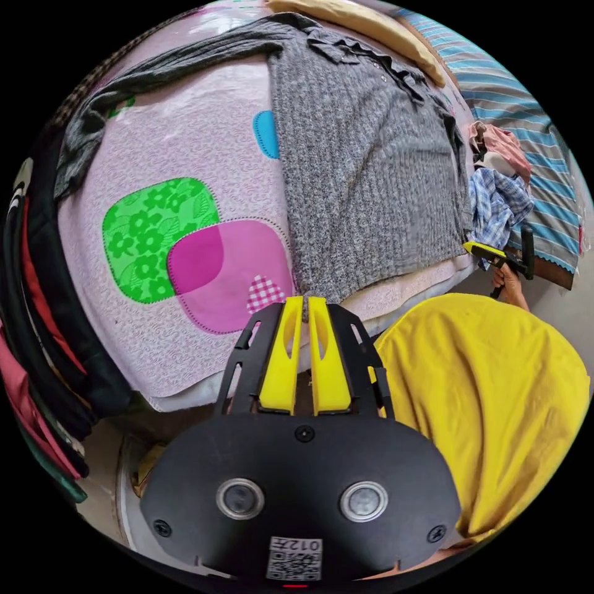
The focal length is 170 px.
### distance camera pixel x=377, y=320
33.1 centimetres

### distance camera pixel x=231, y=210
19.9 centimetres

### distance camera pixel x=250, y=202
20.5 centimetres

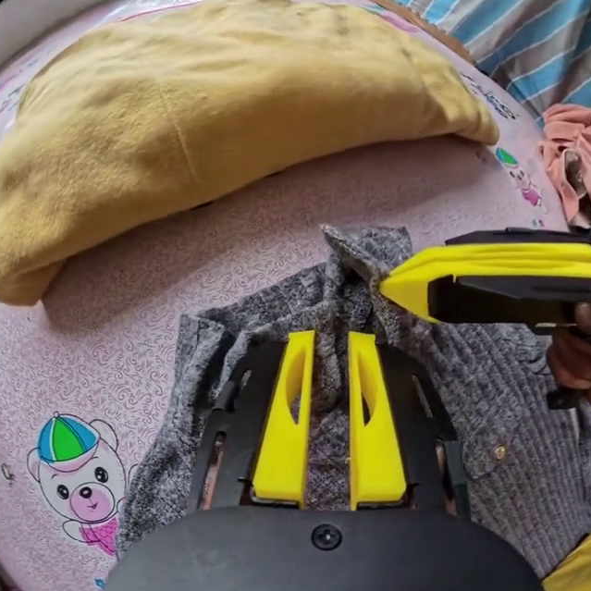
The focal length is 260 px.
### distance camera pixel x=277, y=248
21.3 centimetres

### distance camera pixel x=117, y=429
15.3 centimetres

### distance camera pixel x=266, y=209
22.3 centimetres

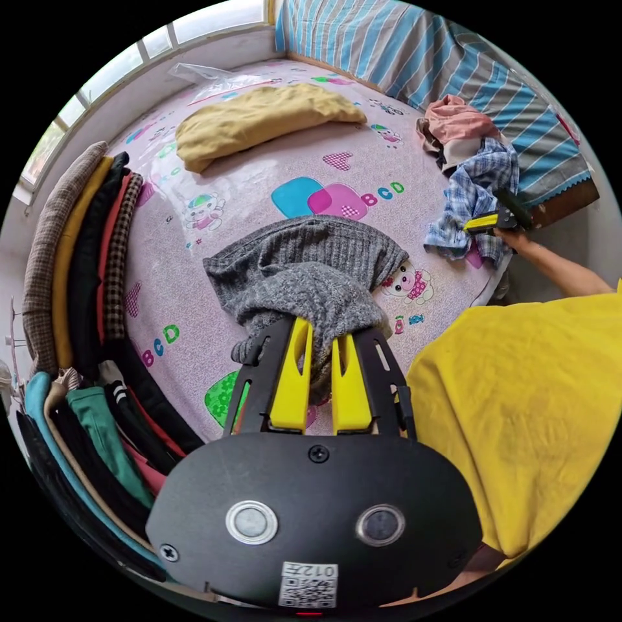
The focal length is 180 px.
### distance camera pixel x=197, y=282
36.3 centimetres

### distance camera pixel x=371, y=266
35.8 centimetres

### distance camera pixel x=453, y=229
39.9 centimetres

